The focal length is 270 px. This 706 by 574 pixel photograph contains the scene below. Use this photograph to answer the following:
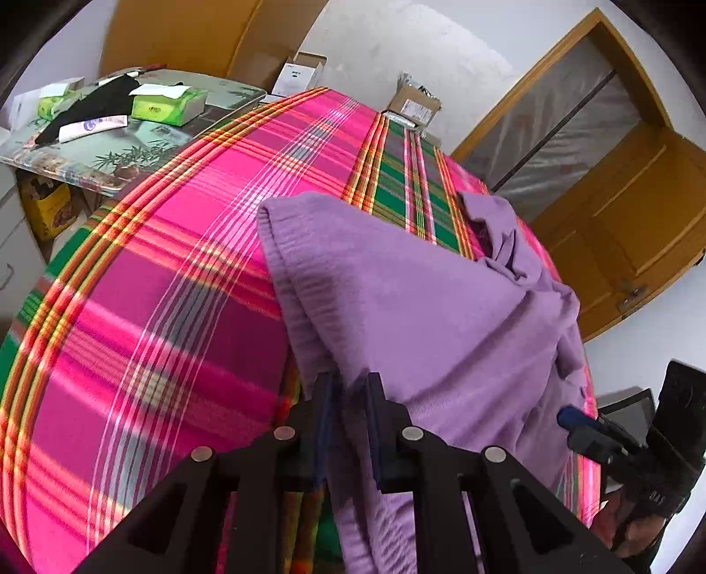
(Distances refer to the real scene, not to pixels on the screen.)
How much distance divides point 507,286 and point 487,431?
0.508 feet

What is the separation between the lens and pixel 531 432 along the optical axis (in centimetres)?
18.1

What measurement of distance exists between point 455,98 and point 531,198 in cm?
91.3

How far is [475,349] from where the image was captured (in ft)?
0.60

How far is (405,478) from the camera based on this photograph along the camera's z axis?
0.215ft

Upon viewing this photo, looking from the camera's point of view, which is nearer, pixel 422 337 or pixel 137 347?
pixel 137 347

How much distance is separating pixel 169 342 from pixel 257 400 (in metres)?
0.05

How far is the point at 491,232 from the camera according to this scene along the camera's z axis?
0.30 m

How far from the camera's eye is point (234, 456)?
0.07 metres

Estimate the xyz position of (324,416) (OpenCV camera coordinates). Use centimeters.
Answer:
(-0.9, 3.7, 9.0)

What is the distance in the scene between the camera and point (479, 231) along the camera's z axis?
339 millimetres

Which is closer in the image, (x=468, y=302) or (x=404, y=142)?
(x=468, y=302)

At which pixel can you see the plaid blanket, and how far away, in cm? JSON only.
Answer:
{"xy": [176, 273], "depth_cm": 12.0}

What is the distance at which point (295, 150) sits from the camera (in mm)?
232

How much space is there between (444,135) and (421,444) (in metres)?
1.43

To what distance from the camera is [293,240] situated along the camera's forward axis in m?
0.15

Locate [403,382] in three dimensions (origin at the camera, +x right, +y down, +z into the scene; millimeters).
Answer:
(30, 41, 145)

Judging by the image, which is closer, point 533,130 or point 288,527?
point 288,527
